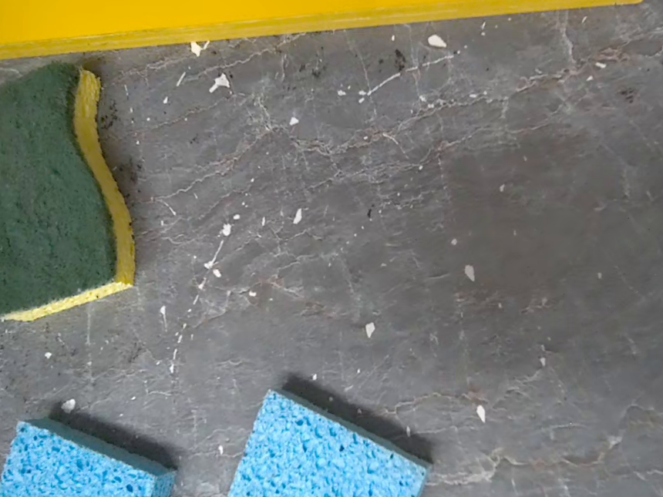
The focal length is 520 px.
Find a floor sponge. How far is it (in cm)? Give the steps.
Position in the image: (52, 217)
Opposite edges: (20, 78), (68, 308)
Size in the image = sqrt((68 - 20)**2 + (308 - 78)**2) = 235 px
True size ~ 11.3 cm
Depth = focal length * true size / size in the image = 520 * 11.3 / 235 = 25.0 cm
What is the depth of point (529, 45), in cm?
23.8
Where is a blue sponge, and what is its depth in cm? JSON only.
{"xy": [325, 491], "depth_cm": 21.4}
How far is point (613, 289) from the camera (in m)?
0.22
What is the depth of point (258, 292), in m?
0.25
